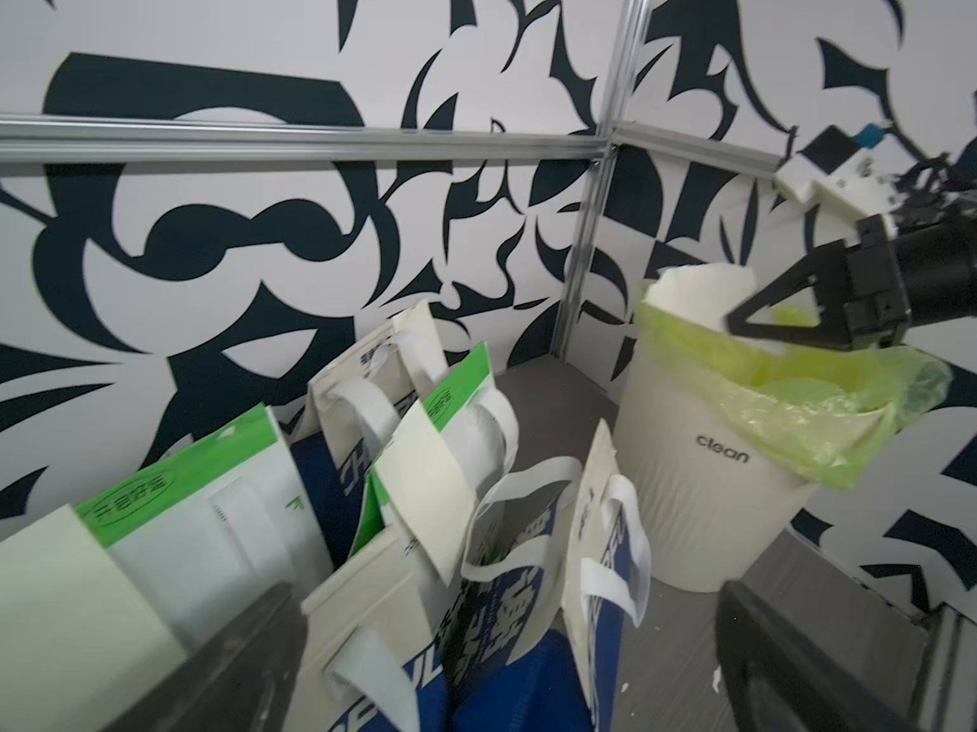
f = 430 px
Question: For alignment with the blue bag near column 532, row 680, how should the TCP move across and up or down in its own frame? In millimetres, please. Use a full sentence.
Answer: The planar move that aligns the end effector with the blue bag near column 532, row 680 is 25 mm to the right and 259 mm down.

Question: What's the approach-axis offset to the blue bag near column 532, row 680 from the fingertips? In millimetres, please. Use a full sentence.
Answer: In the gripper's forward direction, the gap from the tips to the blue bag near column 532, row 680 measures 126 mm.

